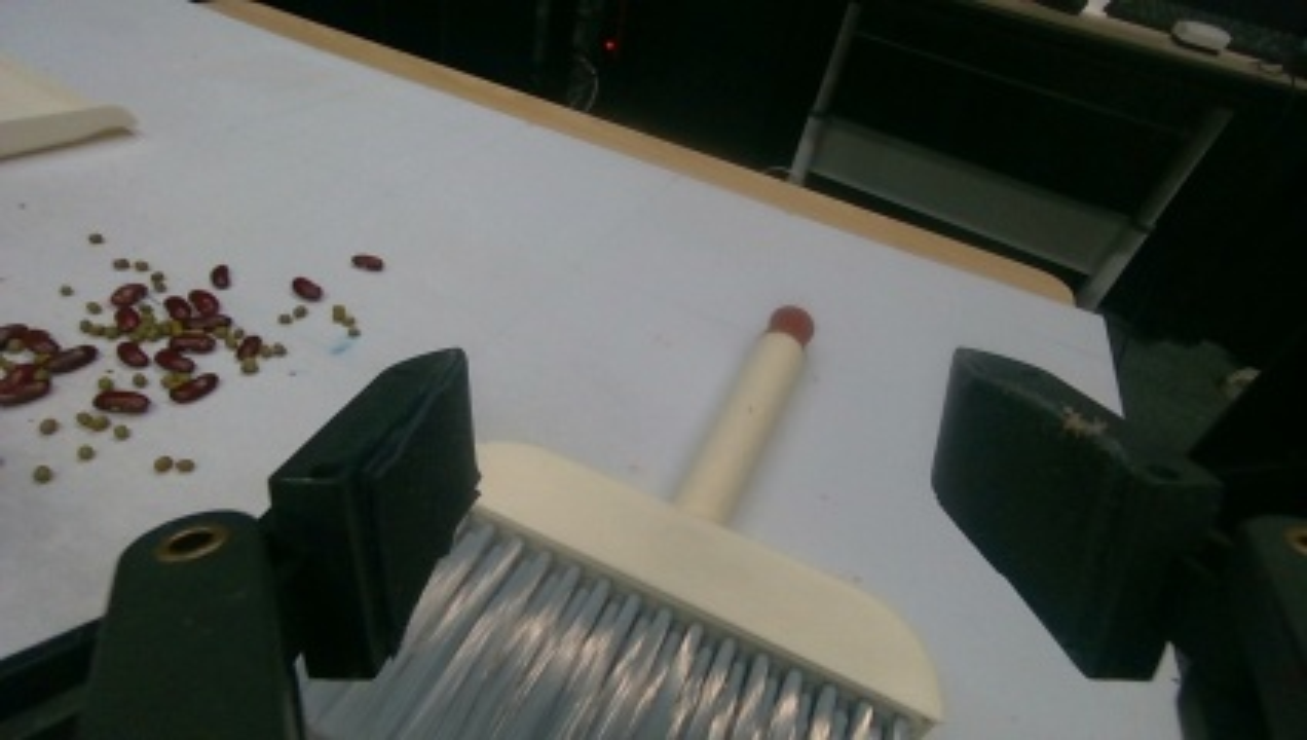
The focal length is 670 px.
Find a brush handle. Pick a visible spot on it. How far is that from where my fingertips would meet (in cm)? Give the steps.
Where the fingertips would meet: at (705, 408), depth ≈ 11.2 cm
Brush handle: at (722, 467), depth ≈ 25.6 cm
Ahead = object depth - fingertip depth = 25.6 - 11.2 = 14.4 cm
Right of the fingertips ≈ 1.8 cm
Down from the fingertips ≈ 3.1 cm
Total distance = sqrt(ahead^2 + right^2 + down^2) = sqrt(14.4^2 + 1.8^2 + 3.1^2) = 14.8 cm
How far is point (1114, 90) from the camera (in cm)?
135.1
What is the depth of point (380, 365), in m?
0.27
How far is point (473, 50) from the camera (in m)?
1.61
